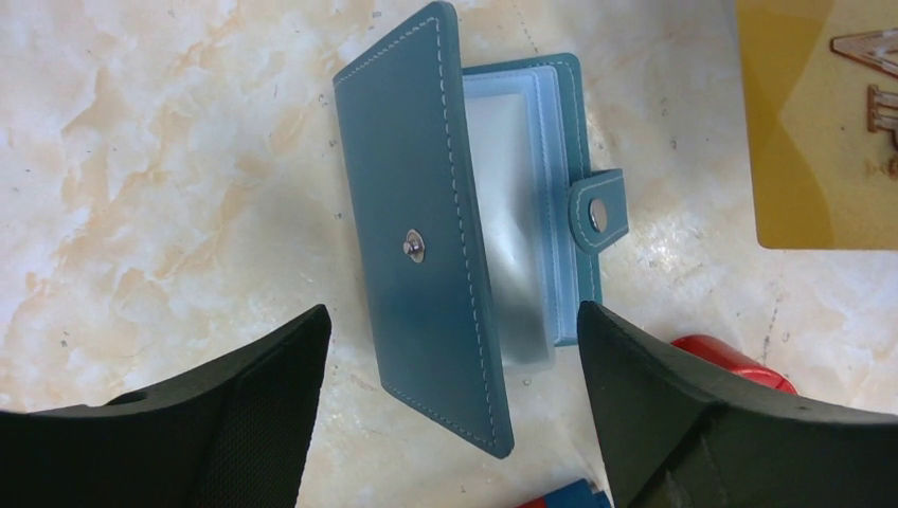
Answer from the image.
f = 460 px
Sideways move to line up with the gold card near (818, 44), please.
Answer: From here, 8.0cm right.
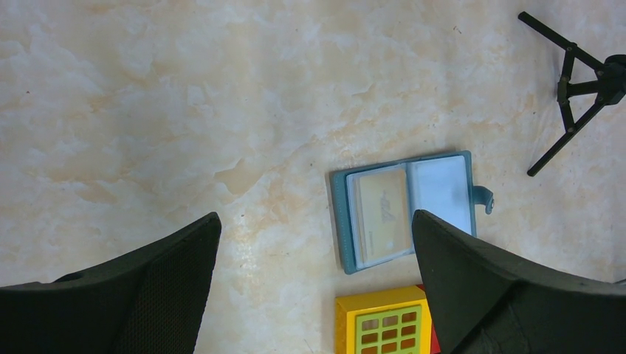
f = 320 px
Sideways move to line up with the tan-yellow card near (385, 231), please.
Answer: From here, 6.8cm right.
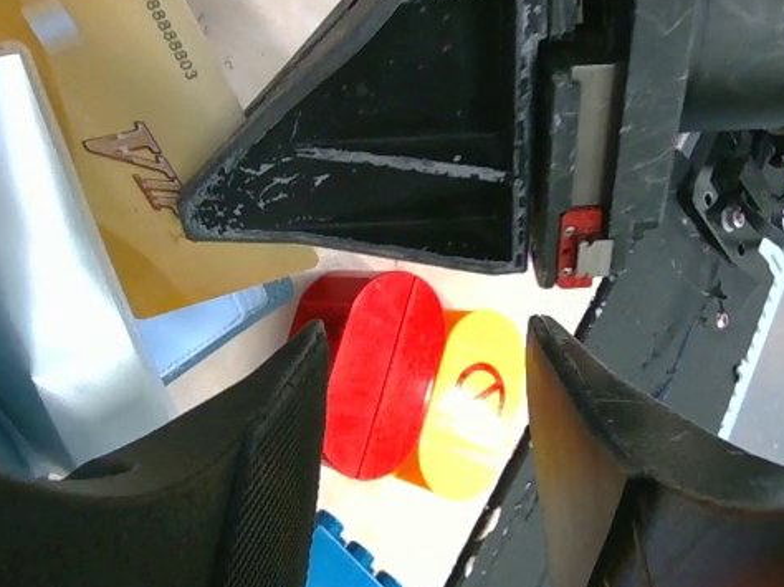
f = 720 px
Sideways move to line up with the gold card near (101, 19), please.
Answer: From here, 6.7cm left.
